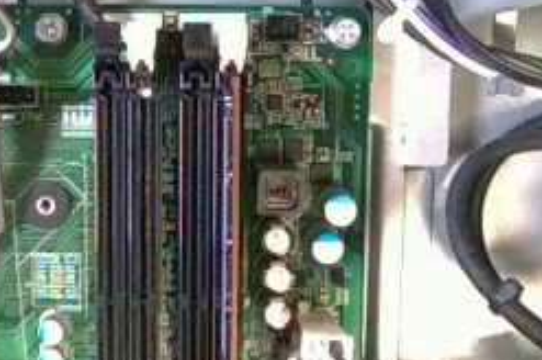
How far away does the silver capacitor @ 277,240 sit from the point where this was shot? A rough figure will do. Approx. 21 cm.
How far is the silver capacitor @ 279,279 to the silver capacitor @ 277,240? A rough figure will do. Approx. 1 cm.
